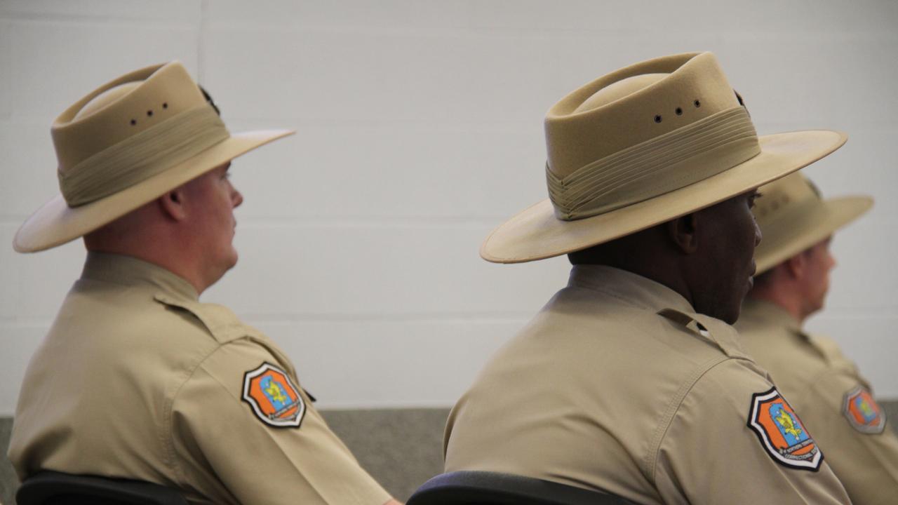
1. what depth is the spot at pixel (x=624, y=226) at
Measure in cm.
About 143 cm.
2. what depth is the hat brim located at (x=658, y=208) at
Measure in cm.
About 144 cm.
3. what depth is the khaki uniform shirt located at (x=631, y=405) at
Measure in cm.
About 134 cm.
